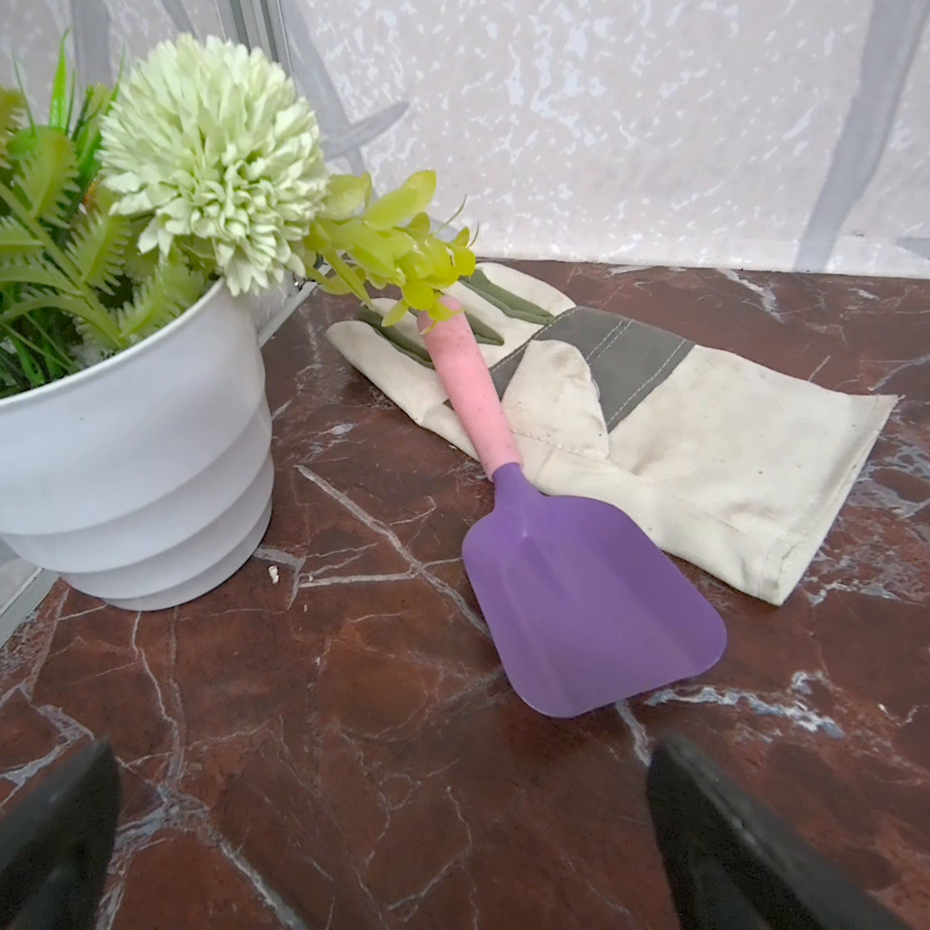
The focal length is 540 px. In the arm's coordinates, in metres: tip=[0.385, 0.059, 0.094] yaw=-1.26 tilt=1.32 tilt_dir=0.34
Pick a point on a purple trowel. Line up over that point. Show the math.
Purple trowel: at (603, 625)
Spot straight below the gripper: (415, 905)
Offset right in the image: about 0.069 m
Offset up in the image: about 0.066 m
Image right, in the arm's axes = (cos(yaw), sin(yaw)) = (cos(-1.26), sin(-1.26)) = (0.306, -0.952)
Image up, in the arm's axes = (-sin(yaw), cos(yaw)) = (0.952, 0.306)
Move = offset right * image right + offset up * image up = 0.069 * (0.306, -0.952) + 0.066 * (0.952, 0.306) = (0.084, -0.045) m
Target = tip + move = (0.385, 0.059) + (0.084, -0.045) = (0.469, 0.014) m
Distance to move = sqrt(0.084^2 + (-0.045)^2) = 0.095 m
Lined up to begin with (within 0.02 m)? 0.095 >= 0.02, so no
